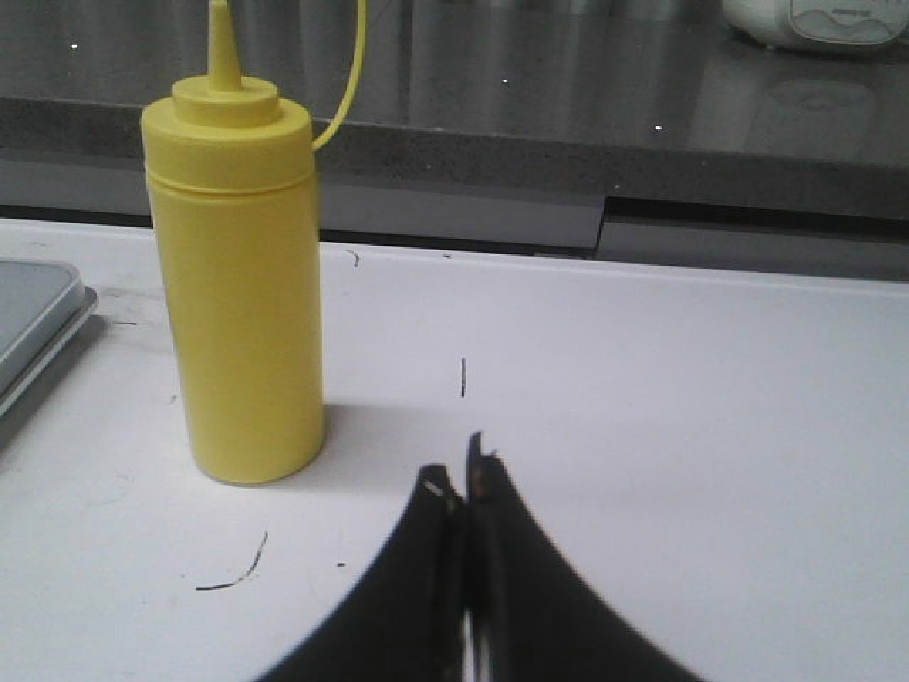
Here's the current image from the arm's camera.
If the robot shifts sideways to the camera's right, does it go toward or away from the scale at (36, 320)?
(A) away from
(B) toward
A
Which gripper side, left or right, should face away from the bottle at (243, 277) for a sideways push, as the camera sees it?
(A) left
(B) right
B
